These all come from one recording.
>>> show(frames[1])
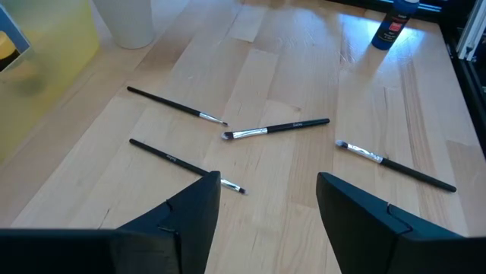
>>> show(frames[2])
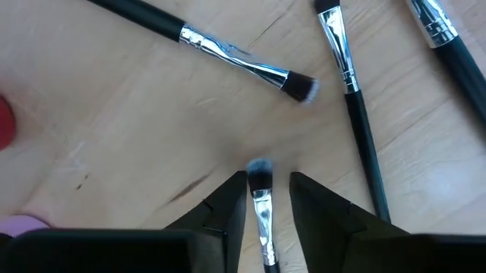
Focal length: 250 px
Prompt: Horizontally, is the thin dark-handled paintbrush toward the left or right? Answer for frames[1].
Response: left

